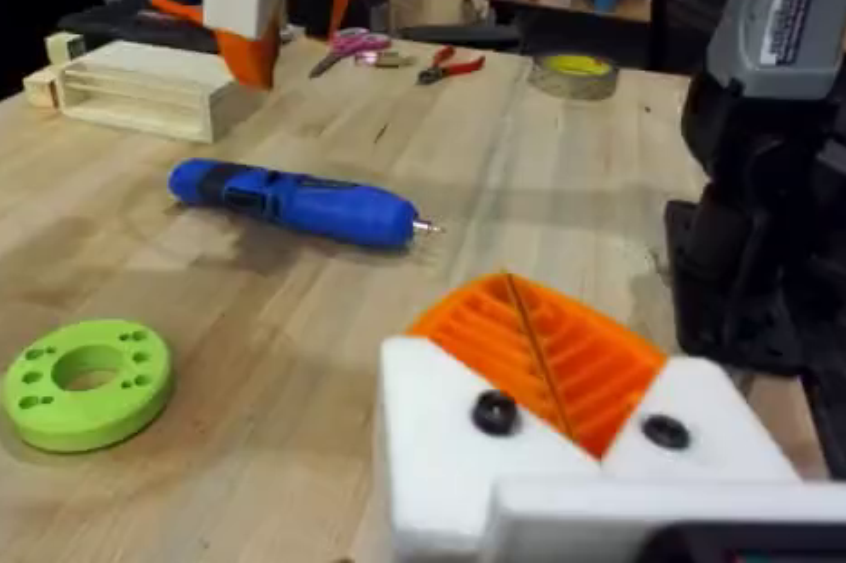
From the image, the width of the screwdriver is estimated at 4.2 cm.
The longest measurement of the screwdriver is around 21.9 cm.
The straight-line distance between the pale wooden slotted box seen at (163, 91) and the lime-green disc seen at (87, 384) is 37.4 cm.
